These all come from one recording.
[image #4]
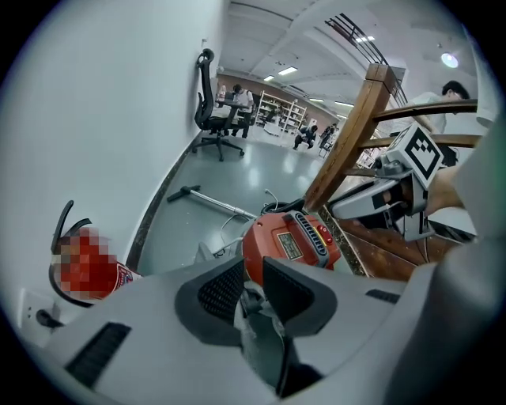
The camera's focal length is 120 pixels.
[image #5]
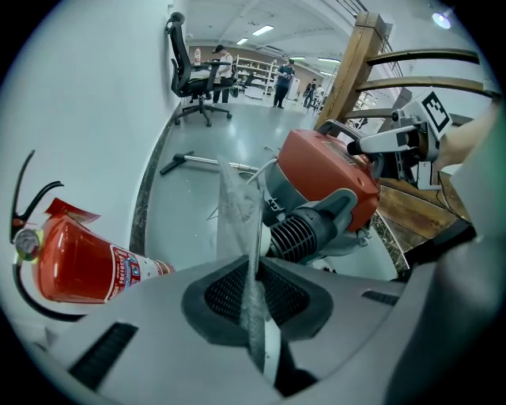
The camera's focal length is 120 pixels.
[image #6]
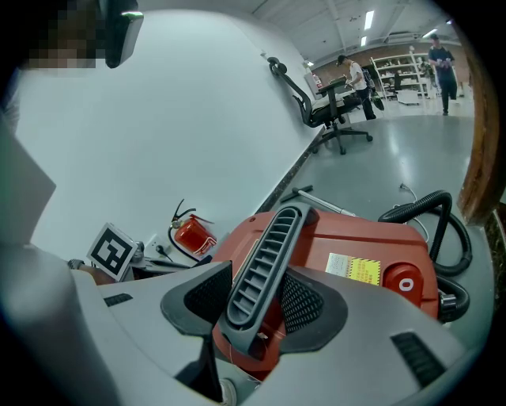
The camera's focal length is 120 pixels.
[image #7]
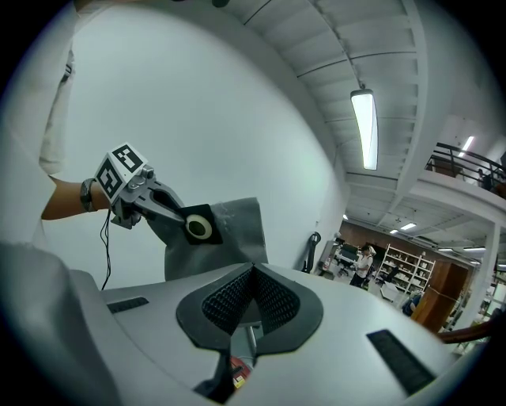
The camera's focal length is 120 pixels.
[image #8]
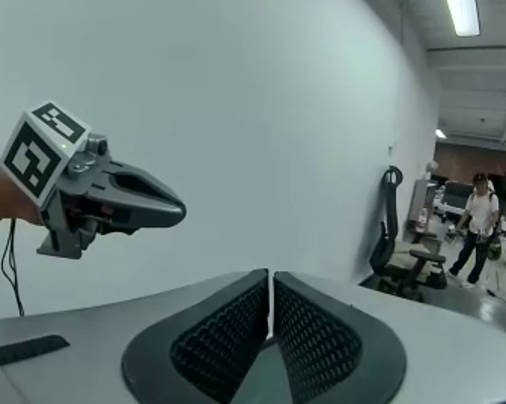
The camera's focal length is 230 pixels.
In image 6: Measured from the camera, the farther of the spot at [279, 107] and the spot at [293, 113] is the spot at [293, 113].
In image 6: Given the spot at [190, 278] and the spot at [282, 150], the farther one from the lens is the spot at [282, 150].
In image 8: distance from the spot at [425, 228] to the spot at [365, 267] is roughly six hundred thirty-three millimetres
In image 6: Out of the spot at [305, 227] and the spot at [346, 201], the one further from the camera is the spot at [346, 201].
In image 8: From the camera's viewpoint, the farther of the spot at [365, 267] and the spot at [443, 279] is the spot at [365, 267].
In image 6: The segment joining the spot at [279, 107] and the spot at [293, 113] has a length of two hundred fifty-eight millimetres.
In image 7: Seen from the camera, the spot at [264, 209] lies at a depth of nine hundred twenty-seven millimetres.
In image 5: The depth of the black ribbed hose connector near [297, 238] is one hundred eighteen millimetres.
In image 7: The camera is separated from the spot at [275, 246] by one thousand one hundred forty-one millimetres.
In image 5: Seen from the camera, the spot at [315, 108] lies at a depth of three thousand four hundred nineteen millimetres.
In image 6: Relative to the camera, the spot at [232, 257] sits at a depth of one hundred forty-seven millimetres.
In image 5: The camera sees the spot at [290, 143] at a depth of one hundred seventy-eight millimetres.
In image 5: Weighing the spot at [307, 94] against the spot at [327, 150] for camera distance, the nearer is the spot at [327, 150].
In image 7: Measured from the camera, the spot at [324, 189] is one thousand five hundred thirty-nine millimetres away.
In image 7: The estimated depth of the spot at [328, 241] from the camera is two thousand three hundred thirteen millimetres.
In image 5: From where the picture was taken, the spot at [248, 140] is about one thousand twenty-one millimetres away.
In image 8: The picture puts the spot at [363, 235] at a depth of one thousand six hundred fifty-eight millimetres.
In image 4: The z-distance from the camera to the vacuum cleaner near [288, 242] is two hundred thirty-eight millimetres.
